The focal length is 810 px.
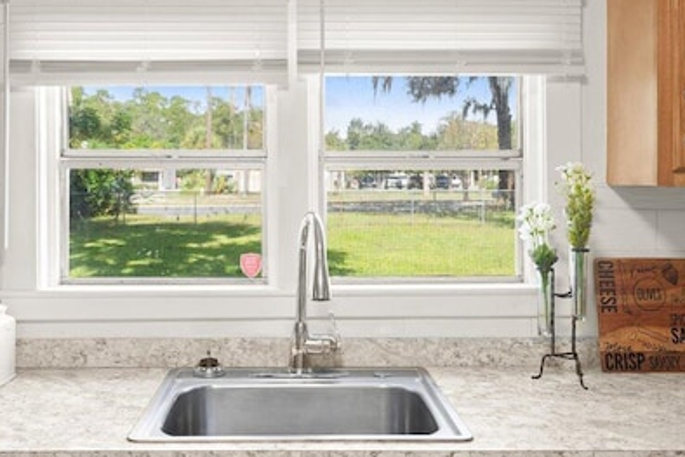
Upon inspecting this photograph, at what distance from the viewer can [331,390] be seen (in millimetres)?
2241

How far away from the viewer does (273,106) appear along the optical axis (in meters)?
2.45

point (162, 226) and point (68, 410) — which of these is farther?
point (162, 226)

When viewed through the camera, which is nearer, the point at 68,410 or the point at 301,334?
the point at 68,410

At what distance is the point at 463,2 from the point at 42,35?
48.9 inches

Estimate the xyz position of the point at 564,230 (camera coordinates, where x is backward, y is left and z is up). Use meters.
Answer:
(-2.46, -0.66, 0.00)

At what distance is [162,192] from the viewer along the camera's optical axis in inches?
99.4

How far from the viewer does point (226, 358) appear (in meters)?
2.39

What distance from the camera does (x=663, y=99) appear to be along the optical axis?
207cm

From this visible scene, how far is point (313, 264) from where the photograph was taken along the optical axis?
2257mm

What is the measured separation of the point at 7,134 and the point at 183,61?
1.85 feet

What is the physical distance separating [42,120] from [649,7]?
1739 millimetres

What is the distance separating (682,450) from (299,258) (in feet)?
3.37

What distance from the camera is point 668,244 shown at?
8.10ft

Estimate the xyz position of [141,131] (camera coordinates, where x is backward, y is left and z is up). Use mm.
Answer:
(-2497, 632, 306)

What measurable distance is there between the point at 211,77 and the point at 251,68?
120 mm

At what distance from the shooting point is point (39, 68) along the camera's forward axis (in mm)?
2303

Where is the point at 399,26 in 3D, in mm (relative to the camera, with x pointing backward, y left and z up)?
(-2361, -166, 595)

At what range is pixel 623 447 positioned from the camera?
5.63ft

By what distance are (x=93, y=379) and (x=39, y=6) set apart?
1.09 metres
